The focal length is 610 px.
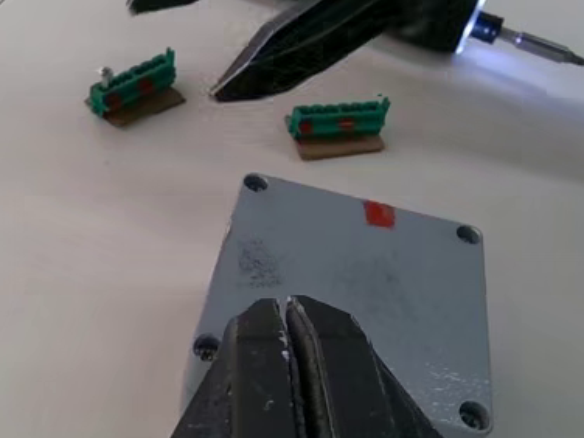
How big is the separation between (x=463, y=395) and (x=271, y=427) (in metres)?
0.096

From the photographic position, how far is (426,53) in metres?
0.328

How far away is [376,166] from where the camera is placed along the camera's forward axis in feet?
0.855

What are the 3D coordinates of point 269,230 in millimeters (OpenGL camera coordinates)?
(-6, -3, -170)

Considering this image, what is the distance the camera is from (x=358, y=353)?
7.3 cm

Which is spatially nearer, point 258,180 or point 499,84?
point 258,180

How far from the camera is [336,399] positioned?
65 millimetres

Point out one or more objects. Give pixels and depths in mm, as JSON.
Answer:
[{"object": "lid", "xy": [358, 286], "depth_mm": 163}]

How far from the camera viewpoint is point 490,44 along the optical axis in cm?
34.1

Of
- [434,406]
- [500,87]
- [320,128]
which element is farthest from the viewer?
[500,87]

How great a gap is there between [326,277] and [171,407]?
2.32 inches

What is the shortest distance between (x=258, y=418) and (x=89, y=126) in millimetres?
216

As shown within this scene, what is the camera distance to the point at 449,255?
0.178 meters

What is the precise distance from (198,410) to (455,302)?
11.3cm

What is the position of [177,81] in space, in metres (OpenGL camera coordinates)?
(-0.050, 0.060, -0.270)

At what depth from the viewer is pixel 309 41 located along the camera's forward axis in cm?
22.1

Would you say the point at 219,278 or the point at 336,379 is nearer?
the point at 336,379

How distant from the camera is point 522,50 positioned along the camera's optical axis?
34.8 cm
